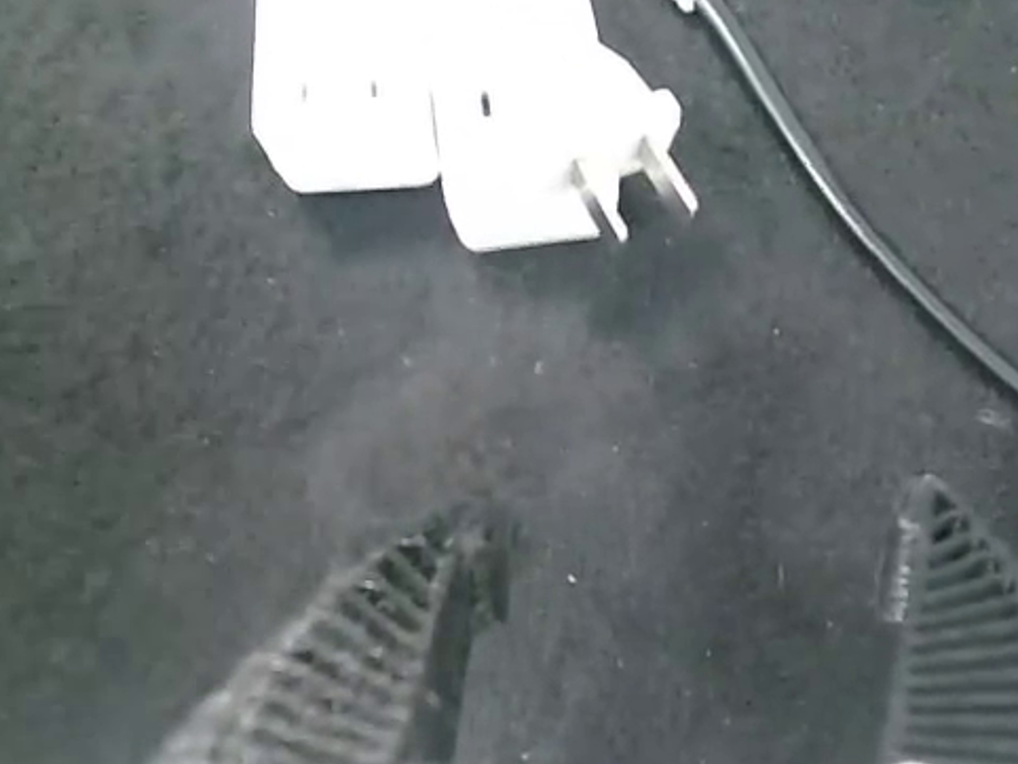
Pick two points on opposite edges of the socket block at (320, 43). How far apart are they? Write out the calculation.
True span ≈ 3.0 cm
Edges: (254, 45), (427, 42)
Span in the image = sqrt((427 - 254)^2 + (45 - 42)^2) = 173 px
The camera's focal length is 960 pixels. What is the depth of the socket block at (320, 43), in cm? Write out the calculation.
Distance = focal length * true span / span in the image = 960 * 3.0 / 173 = 16.6 cm
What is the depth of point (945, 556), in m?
0.115
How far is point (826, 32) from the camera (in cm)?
18.7
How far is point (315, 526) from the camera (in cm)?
17.2
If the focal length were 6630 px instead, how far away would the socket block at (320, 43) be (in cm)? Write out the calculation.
Distance = focal length * true span / span in the image = 6630 * 3.0 / 173 = 115.0 cm
